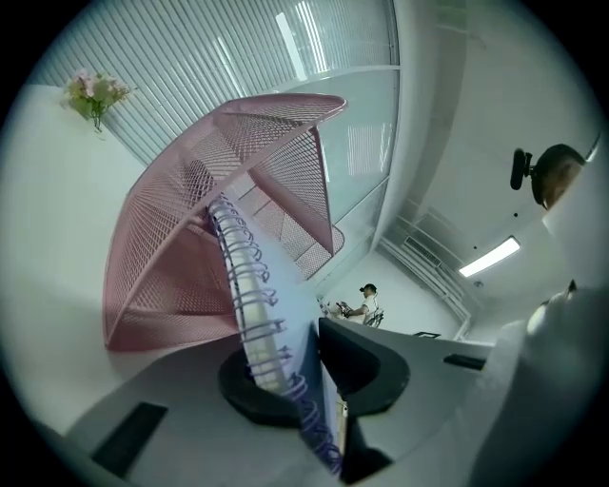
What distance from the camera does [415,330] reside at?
2343mm

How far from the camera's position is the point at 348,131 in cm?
70.9

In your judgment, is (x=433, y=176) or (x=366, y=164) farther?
(x=433, y=176)

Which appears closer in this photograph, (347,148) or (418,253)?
(347,148)

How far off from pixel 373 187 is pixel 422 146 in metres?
1.34

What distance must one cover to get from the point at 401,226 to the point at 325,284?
2.19 metres

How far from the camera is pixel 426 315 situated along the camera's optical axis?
7.855 feet

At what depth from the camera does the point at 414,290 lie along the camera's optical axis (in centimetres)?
267.7

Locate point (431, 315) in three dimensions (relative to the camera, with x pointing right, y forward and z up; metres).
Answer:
(2.741, 2.363, -1.521)

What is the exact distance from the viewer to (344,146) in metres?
0.77

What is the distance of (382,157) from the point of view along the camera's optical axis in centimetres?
109.4

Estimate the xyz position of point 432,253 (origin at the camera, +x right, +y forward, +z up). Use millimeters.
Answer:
(2541, 2341, -154)

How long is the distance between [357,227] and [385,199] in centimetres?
57.5

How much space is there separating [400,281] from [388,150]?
276.7cm

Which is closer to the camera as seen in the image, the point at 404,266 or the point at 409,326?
the point at 409,326

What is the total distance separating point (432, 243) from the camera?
2447 millimetres

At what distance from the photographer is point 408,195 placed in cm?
234.1

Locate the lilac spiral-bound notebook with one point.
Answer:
(250, 284)
